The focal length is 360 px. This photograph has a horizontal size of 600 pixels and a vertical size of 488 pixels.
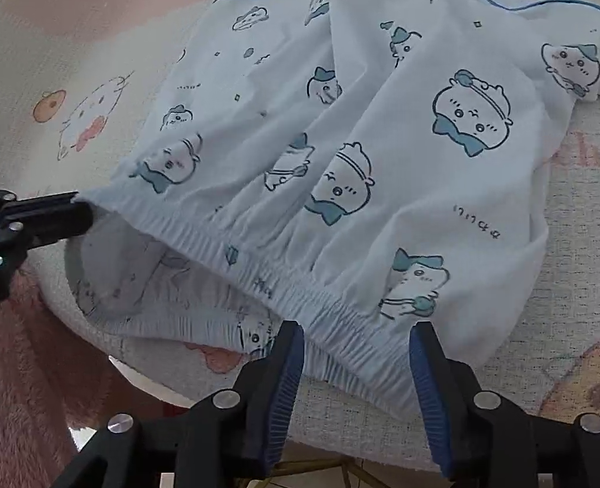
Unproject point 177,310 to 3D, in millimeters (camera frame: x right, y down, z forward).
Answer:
(-73, 39, 202)

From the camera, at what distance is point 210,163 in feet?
0.63

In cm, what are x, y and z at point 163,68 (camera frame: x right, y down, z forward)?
(-14.8, -17.9, 32.6)

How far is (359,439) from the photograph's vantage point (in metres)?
0.15

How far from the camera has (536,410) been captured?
0.12 m

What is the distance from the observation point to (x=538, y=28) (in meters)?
0.15

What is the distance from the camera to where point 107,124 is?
33.3 centimetres

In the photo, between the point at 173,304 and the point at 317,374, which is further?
the point at 173,304

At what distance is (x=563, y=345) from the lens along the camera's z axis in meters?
0.12

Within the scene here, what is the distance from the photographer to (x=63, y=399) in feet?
0.89

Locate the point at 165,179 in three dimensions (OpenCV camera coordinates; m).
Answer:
(-0.074, -0.034, 0.185)

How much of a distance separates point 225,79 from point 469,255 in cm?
21.1

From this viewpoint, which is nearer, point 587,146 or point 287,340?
point 287,340

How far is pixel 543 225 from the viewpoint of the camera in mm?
132

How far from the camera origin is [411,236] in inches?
5.60

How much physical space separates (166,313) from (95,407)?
21.9 centimetres

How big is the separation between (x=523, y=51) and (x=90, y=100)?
18.28 inches

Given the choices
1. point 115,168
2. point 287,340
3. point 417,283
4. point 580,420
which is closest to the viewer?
point 580,420

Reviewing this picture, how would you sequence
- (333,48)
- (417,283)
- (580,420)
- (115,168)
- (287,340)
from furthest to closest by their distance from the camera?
(115,168), (333,48), (417,283), (287,340), (580,420)

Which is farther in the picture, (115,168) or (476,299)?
(115,168)

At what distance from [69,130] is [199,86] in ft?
0.83

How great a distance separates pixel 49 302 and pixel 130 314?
15.8 cm
